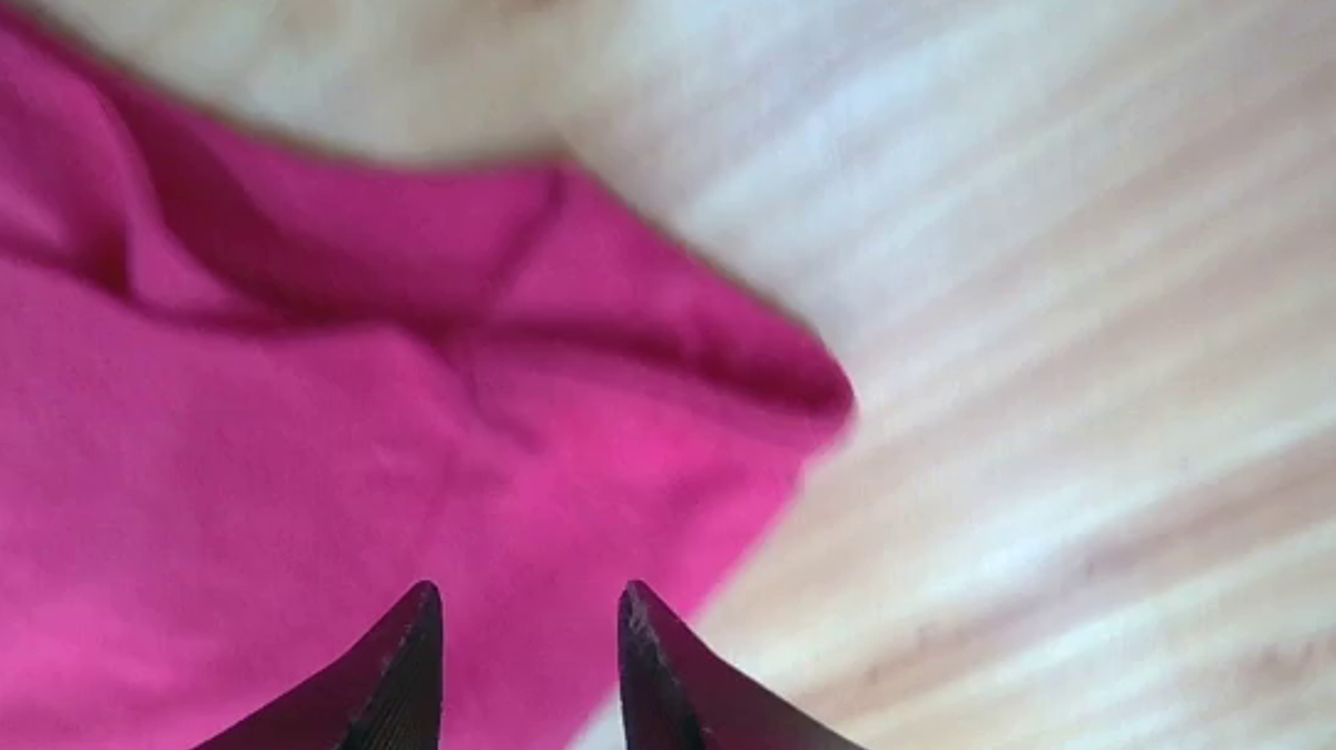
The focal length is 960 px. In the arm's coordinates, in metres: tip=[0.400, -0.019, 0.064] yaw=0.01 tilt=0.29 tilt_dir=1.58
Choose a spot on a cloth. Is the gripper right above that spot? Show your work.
Cloth: at (141, 387)
Spot straight below the gripper: (533, 467)
Offset right in the image ≈ -0.072 m
Offset up in the image ≈ 0.019 m
Image right, in the arm's axes = (cos(yaw), sin(yaw)) = (cos(0.01), sin(0.01)) = (1.000, 0.010)
Image up, in the arm's axes = (-sin(yaw), cos(yaw)) = (-0.010, 1.000)
Move = offset right × image right + offset up × image up = -0.072 × (1.000, 0.010) + 0.019 × (-0.010, 1.000) = (-0.072, 0.018) m
Target = tip + move = (0.400, -0.019) + (-0.072, 0.018) = (0.328, -0.001) m
Distance to move = √((-0.072)² + 0.018²) = 0.074 m
Lined up (within 0.02 m)? 0.074 ≥ 0.02, so no
